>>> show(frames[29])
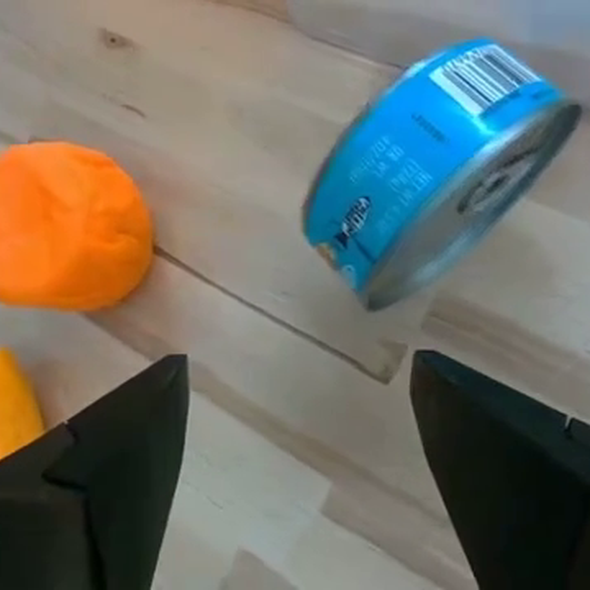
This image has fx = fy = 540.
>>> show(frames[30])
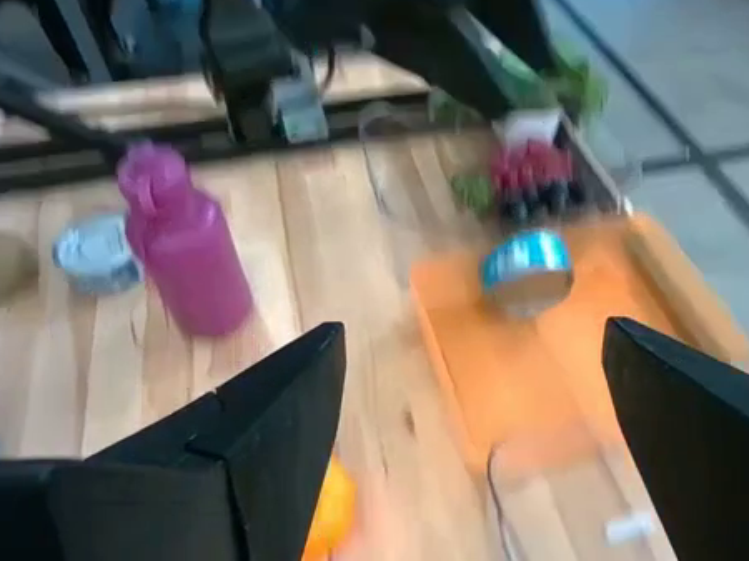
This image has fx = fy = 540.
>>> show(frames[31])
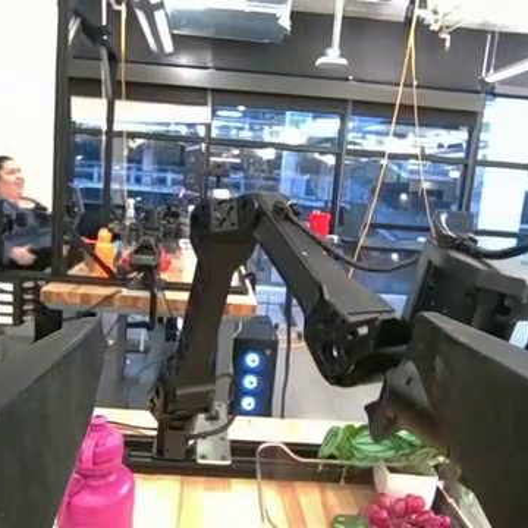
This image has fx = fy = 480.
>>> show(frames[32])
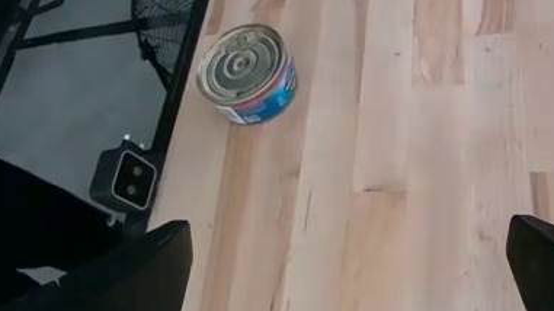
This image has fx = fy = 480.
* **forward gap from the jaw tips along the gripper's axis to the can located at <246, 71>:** 12.6 inches
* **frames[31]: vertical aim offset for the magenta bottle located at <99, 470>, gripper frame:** down: 10.7 inches
